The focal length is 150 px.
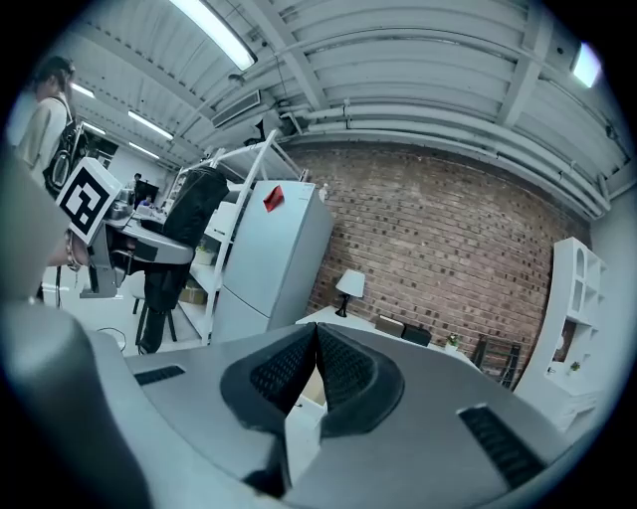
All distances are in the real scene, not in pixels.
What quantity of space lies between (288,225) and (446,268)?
1.218m

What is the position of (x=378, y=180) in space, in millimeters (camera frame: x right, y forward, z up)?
(581, 1285, 690)

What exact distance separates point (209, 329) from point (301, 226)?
112.7 cm

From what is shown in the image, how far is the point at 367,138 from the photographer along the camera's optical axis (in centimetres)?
137.8

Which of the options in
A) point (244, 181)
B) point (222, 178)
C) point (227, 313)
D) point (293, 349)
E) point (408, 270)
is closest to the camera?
point (293, 349)

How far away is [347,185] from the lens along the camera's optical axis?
4.609 feet

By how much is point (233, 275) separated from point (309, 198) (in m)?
0.731

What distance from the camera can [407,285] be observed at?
1073 millimetres

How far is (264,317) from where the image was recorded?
0.828 metres

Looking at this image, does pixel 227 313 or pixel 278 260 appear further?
pixel 227 313

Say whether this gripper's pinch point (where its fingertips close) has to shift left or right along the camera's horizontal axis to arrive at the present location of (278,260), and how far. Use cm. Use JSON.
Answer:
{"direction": "left", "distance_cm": 21.7}

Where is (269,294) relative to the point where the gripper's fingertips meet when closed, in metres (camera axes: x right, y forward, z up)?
(-0.273, 0.736, -0.190)

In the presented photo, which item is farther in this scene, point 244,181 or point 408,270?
point 244,181

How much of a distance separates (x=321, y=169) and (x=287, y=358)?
1789 millimetres

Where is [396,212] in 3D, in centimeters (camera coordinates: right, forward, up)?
(68.3, 118.6, 35.4)

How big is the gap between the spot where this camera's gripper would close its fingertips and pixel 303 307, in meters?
1.242

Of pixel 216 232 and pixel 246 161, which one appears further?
pixel 246 161

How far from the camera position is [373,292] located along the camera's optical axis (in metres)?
1.171

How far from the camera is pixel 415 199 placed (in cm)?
113.0

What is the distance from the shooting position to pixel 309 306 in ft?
4.509

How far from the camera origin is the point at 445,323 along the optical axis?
0.899 meters

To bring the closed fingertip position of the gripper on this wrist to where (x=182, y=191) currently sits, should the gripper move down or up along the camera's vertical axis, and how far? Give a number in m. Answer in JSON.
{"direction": "up", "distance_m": 0.138}

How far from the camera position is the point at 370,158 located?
1348mm

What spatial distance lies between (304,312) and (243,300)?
1.958ft

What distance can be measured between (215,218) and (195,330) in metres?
1.116

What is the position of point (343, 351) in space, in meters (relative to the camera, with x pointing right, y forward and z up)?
(0.016, 0.078, -0.057)

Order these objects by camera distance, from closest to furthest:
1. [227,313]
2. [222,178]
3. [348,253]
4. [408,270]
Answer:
1. [222,178]
2. [227,313]
3. [408,270]
4. [348,253]
